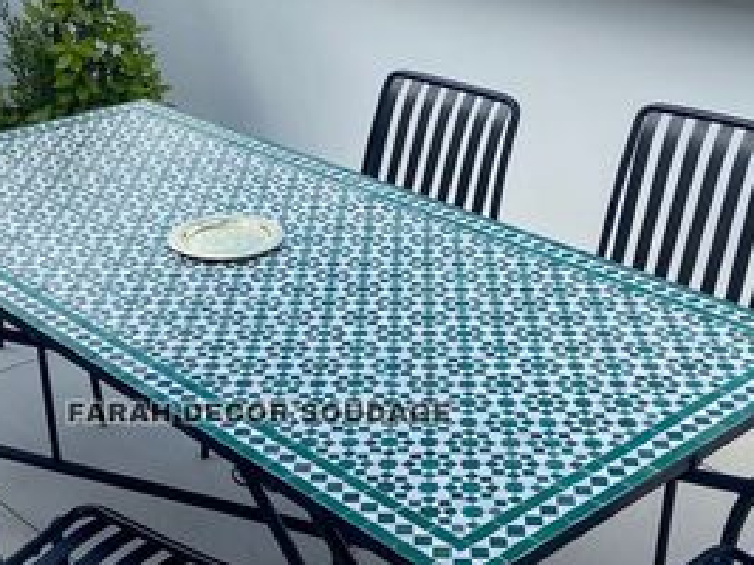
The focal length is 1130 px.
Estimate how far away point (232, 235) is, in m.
1.98
